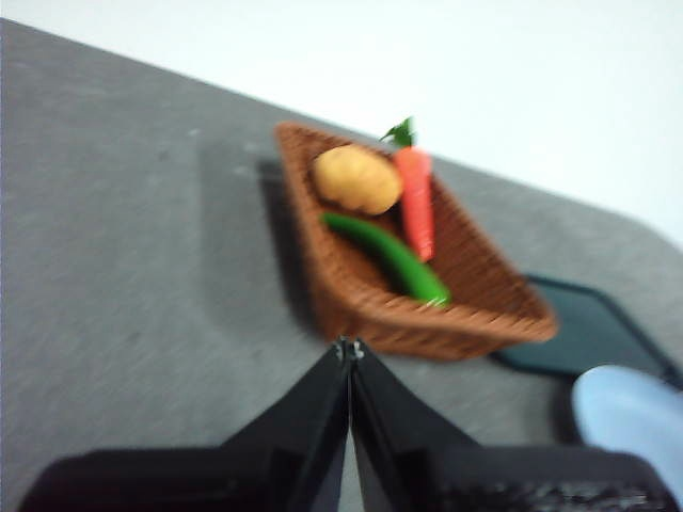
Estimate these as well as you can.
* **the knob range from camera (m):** not in view
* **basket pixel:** [470, 293]
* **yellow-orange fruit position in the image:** [358, 179]
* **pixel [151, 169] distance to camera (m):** 0.433
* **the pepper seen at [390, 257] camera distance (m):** 0.409
